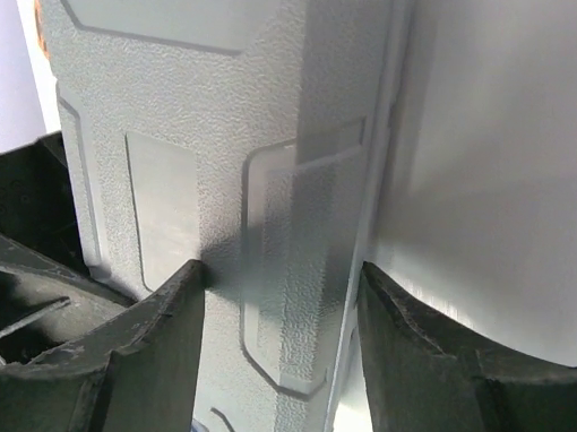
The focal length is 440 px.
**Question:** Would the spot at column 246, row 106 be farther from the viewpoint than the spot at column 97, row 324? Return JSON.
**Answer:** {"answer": false}

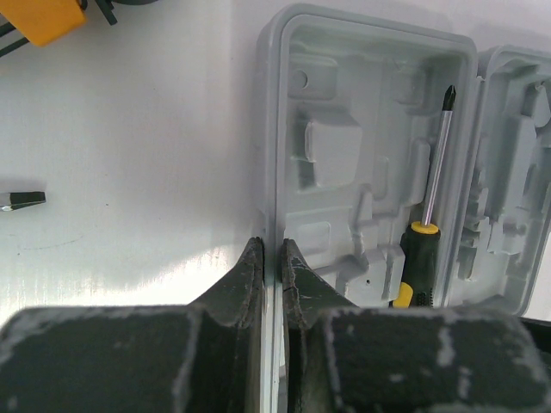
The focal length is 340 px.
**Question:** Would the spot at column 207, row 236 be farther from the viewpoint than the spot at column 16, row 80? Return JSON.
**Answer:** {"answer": true}

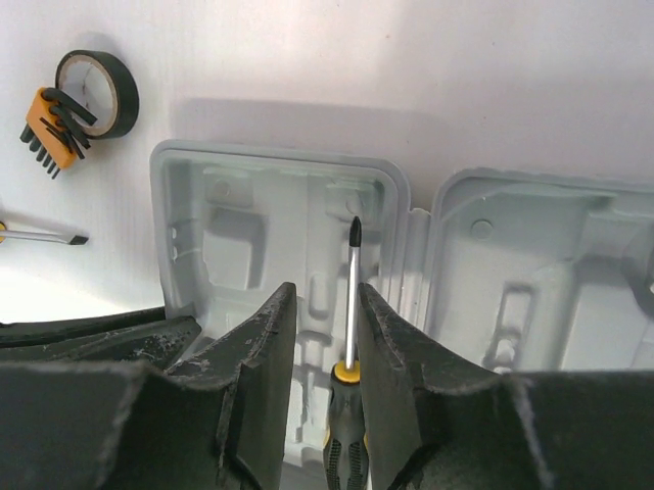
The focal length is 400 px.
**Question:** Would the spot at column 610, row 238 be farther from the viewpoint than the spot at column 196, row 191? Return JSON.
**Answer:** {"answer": false}

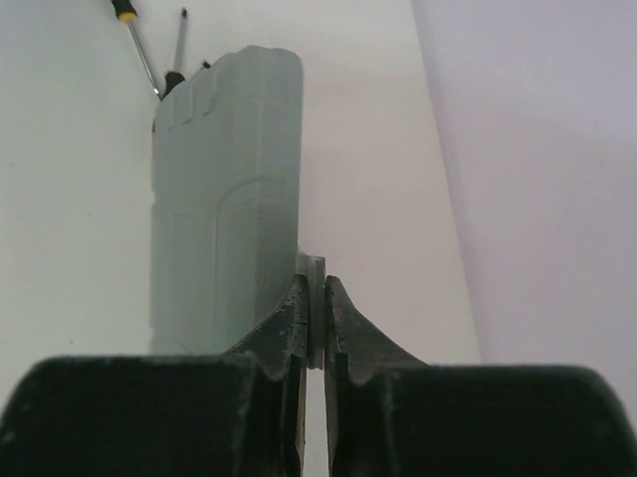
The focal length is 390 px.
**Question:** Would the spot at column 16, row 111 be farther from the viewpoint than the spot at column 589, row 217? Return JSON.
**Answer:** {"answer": false}

